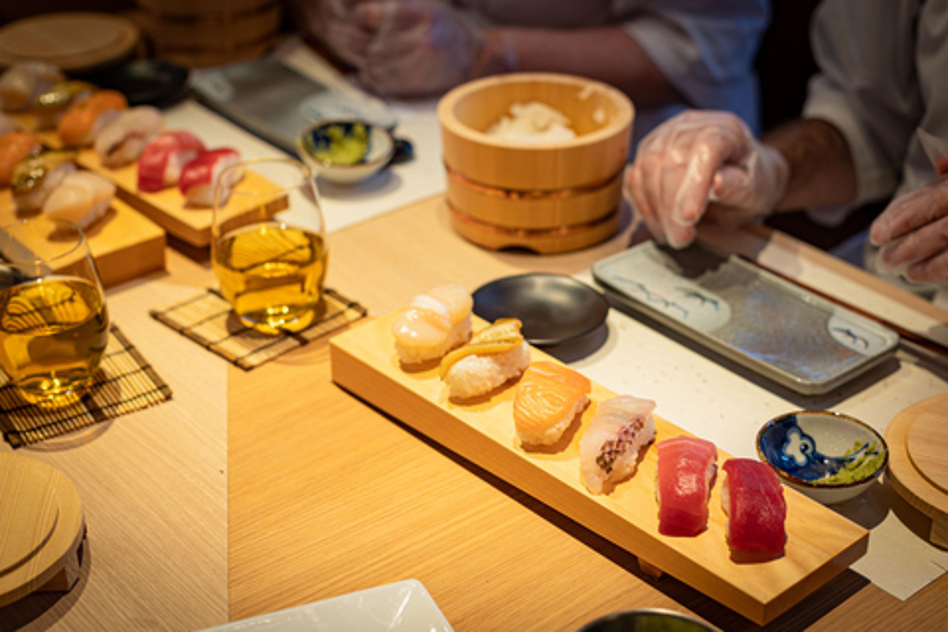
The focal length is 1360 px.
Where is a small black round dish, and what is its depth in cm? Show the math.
Position in the image: (544, 307)
Edge pixels: (474, 297), (607, 315)
Apparent size = √((607 − 474)² + (315 − 297)²) = 134 px
Real size ≈ 9.3 cm
Depth = focal length × real size ÷ apparent size = 1360 × 9.3 ÷ 134 = 94.4 cm
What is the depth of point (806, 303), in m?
0.952
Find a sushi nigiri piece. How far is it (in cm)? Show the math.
Position in the image: (753, 510)
Edge pixels: (745, 459), (761, 559)
Apparent size = √((761 − 745)² + (559 − 459)²) = 101 px
Real size ≈ 5.5 cm
Depth = focal length × real size ÷ apparent size = 1360 × 5.5 ÷ 101 = 74.1 cm
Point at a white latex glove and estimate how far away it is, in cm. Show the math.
Position in the image: (704, 174)
Edge pixels: (627, 188), (785, 160)
Apparent size = √((785 − 627)² + (188 − 160)²) = 160 px
Real size ≈ 12.1 cm
Depth = focal length × real size ÷ apparent size = 1360 × 12.1 ÷ 160 = 102.8 cm
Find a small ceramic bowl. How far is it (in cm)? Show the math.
Position in the image: (822, 453)
Edge pixels: (757, 439), (883, 467)
Apparent size = √((883 − 757)² + (467 − 439)²) = 129 px
Real size ≈ 7.8 cm
Depth = focal length × real size ÷ apparent size = 1360 × 7.8 ÷ 129 = 82.2 cm
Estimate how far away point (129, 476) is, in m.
0.835
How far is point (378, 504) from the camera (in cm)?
81.4
